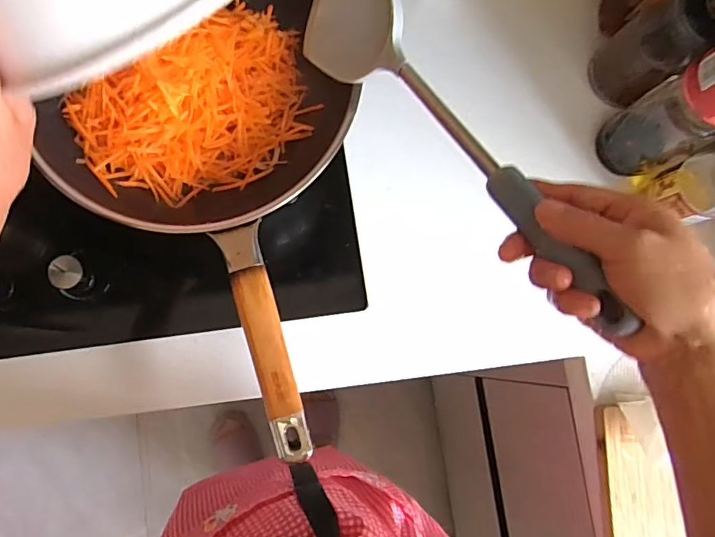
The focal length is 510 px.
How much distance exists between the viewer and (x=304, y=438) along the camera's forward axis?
405mm

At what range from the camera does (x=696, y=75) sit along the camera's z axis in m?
0.566

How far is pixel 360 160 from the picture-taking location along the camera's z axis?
0.688 m

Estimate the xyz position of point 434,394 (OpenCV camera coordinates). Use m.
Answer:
(0.192, 0.332, 1.344)

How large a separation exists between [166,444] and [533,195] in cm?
124.6

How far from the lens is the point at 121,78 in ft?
1.543

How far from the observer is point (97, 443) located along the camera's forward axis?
49.35 inches

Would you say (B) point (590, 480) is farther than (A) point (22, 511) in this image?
No

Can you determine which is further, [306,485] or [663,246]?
[306,485]

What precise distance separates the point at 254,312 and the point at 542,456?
0.576 meters

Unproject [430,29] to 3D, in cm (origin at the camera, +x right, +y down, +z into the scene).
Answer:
(9.1, -32.0, 72.2)

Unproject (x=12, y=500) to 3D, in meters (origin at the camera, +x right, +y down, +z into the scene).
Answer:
(-0.919, 0.616, 1.200)

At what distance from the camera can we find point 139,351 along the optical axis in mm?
554

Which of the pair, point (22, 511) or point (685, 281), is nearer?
point (685, 281)

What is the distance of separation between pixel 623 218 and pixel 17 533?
60.14 inches

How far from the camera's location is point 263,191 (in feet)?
1.725

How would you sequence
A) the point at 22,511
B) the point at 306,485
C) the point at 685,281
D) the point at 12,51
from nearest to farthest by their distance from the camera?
1. the point at 12,51
2. the point at 685,281
3. the point at 306,485
4. the point at 22,511

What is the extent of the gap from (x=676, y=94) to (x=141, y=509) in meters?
1.375

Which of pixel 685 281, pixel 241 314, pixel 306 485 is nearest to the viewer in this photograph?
pixel 685 281

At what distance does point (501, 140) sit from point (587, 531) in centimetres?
52.6

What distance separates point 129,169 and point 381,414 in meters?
1.112

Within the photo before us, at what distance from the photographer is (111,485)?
1.230 metres

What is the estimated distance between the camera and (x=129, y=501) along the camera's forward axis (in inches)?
48.66
